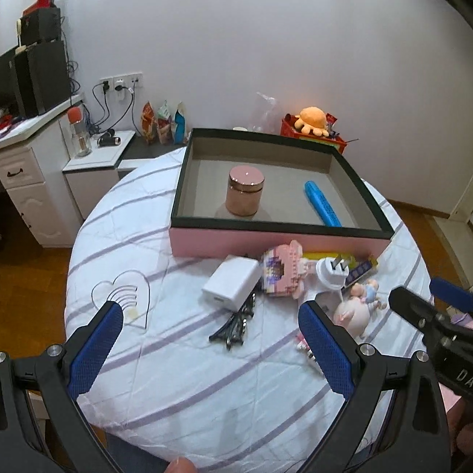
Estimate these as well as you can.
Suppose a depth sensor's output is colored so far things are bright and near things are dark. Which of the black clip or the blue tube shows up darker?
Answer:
The black clip.
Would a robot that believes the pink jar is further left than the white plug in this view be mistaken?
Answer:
No.
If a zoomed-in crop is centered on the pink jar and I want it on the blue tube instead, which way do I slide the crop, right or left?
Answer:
Right.
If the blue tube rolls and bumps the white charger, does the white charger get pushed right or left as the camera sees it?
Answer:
Left.
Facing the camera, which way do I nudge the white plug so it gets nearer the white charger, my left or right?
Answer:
Right.
